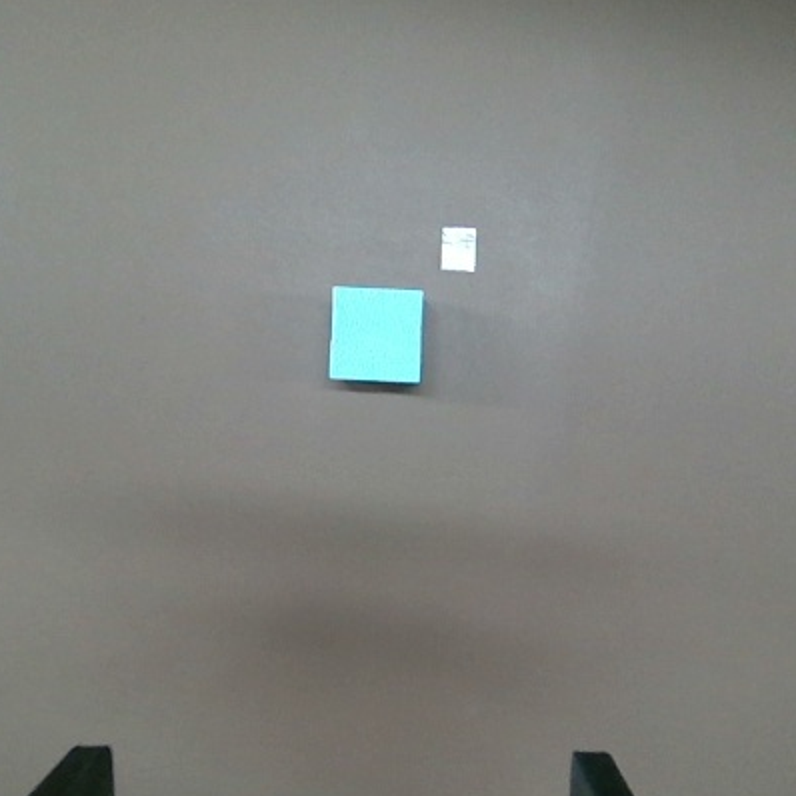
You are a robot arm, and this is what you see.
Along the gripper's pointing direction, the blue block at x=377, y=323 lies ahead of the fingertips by 14.8 in.
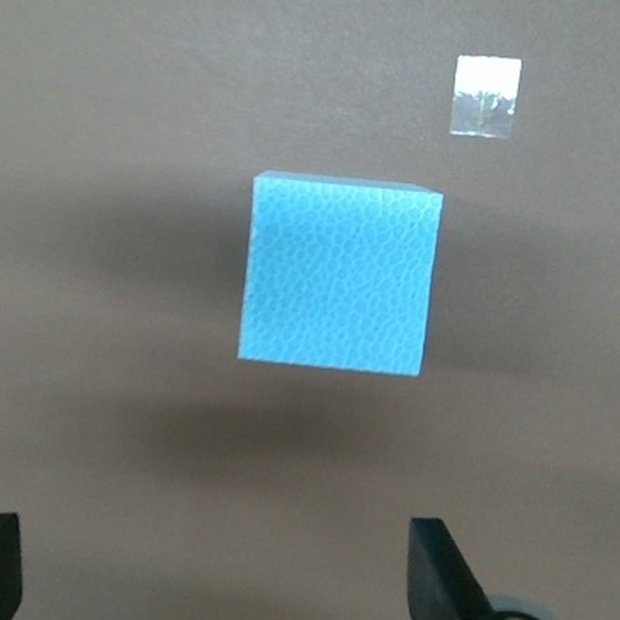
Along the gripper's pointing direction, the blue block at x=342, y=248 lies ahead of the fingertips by 2.0 in.
